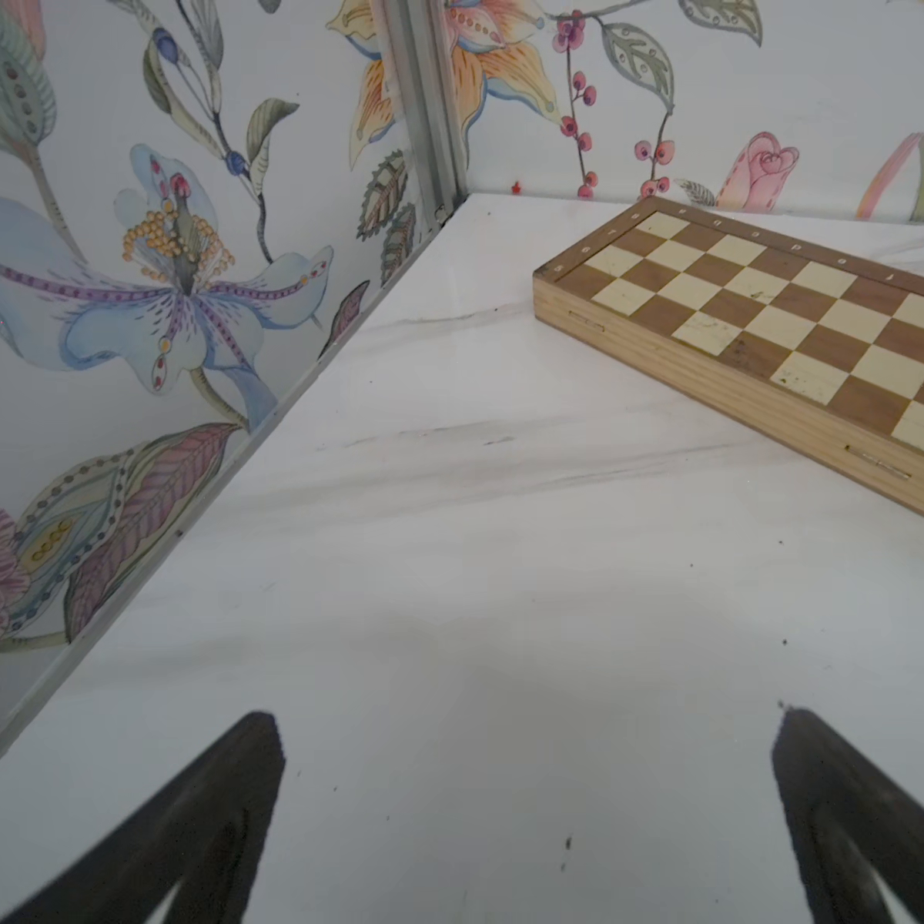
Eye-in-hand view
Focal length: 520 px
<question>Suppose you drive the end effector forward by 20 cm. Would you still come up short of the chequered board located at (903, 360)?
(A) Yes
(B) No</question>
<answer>(B) No</answer>
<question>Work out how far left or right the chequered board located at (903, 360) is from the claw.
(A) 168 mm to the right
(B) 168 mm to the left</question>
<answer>(A) 168 mm to the right</answer>
